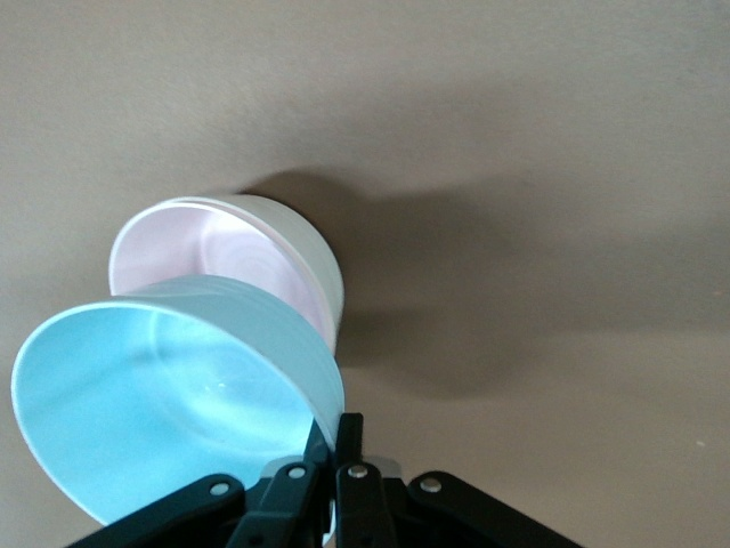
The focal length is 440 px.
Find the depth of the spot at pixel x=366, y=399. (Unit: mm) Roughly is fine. Its depth is about 292 mm.
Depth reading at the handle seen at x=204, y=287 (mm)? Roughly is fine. I can't find the handle in this picture.
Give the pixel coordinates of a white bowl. x=315, y=270
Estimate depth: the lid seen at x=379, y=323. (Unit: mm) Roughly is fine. The camera can't see the lid from here.
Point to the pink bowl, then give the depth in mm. x=217, y=256, 247 mm
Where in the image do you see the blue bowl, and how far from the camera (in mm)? x=170, y=404, 191 mm
